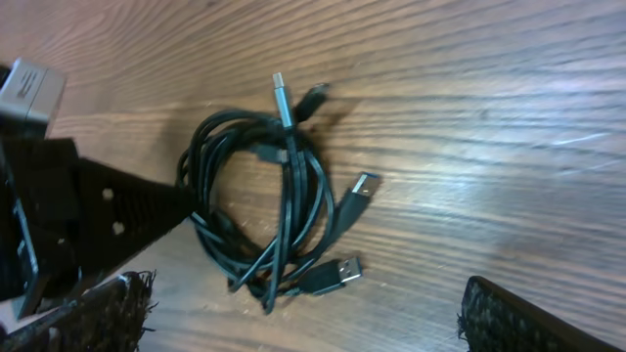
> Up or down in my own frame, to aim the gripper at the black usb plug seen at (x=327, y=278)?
down
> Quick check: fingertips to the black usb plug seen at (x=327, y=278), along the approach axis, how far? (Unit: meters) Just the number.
0.079
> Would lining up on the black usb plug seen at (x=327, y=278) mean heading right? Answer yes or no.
yes
